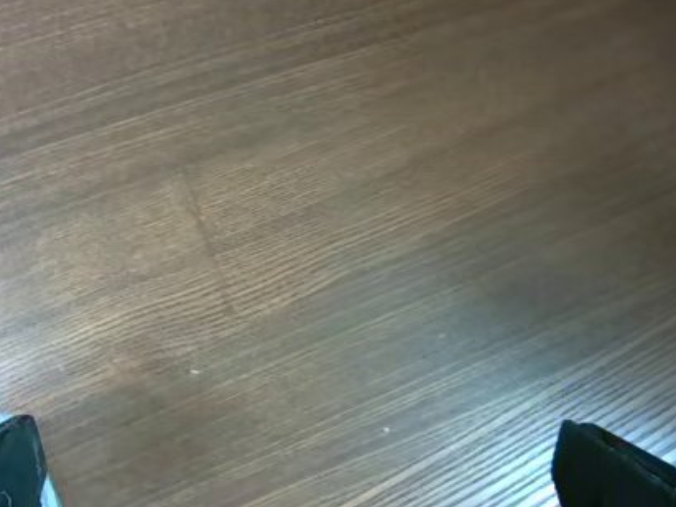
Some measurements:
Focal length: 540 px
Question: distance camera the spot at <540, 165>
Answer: 38.3 cm

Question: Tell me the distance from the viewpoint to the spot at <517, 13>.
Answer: 40.3 cm

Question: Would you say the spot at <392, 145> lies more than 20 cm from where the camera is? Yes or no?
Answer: yes

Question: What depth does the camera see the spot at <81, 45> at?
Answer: 33.0 cm

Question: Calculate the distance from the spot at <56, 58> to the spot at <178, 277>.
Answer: 16.0 cm

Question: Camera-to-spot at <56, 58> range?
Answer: 32.5 cm

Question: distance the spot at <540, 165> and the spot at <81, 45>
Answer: 31.9 cm

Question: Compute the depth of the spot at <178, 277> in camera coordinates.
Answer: 31.7 cm

